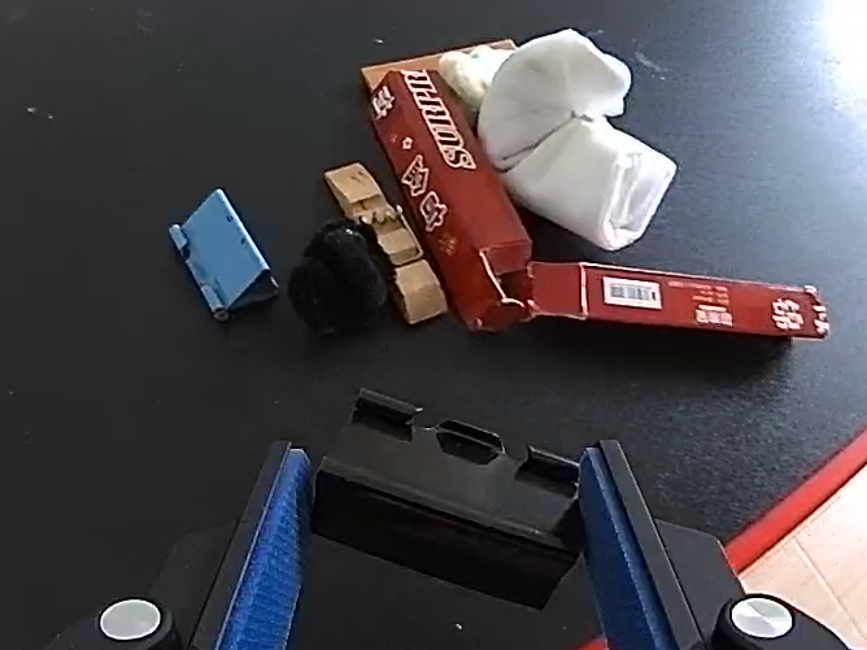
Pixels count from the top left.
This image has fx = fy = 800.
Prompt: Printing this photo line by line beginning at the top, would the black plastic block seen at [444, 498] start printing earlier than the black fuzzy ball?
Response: no

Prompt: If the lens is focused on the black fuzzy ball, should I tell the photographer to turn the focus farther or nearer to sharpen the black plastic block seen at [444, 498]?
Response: nearer

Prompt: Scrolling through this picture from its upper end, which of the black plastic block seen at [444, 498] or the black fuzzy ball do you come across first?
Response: the black fuzzy ball

